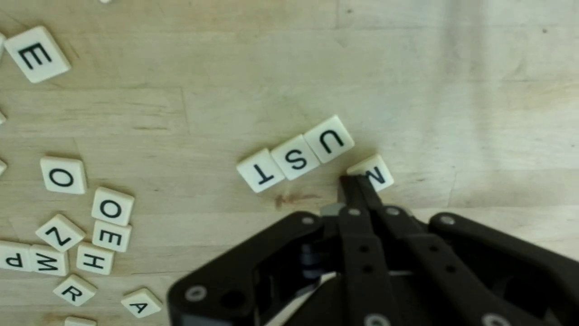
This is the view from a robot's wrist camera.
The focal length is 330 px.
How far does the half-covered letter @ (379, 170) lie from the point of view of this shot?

That's 17.0 cm.

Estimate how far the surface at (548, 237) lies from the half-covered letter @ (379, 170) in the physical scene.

I get 11.5 cm.

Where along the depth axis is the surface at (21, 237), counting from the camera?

Looks like 18.9 cm.

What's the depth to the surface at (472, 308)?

About 7.2 cm from the camera.

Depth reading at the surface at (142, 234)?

Looks like 18.9 cm.

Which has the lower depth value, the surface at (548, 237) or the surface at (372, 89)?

Looks like the surface at (372, 89).

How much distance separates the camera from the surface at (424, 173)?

About 17.3 cm from the camera.

